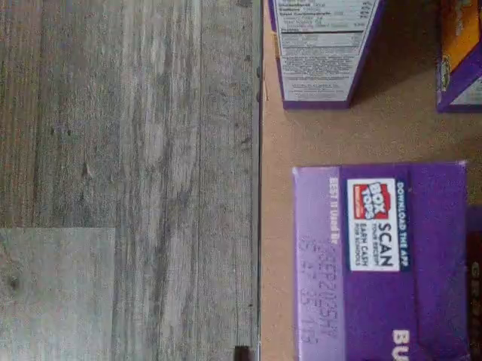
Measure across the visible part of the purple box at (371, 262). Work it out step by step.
Real span: about 4.4 cm
Endpoints: (295, 263), (465, 261)
Apparent span = sqrt((465 - 295)^2 + (263 - 261)^2) = 170 px
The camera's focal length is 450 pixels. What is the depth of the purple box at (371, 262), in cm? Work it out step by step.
Depth = focal length * real span / apparent span = 450 * 4.4 / 170 = 11.6 cm
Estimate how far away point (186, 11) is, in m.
0.43
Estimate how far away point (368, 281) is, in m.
0.12
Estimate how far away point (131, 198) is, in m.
0.41
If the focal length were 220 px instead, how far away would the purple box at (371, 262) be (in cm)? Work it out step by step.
Depth = focal length * real span / apparent span = 220 * 4.4 / 170 = 5.7 cm
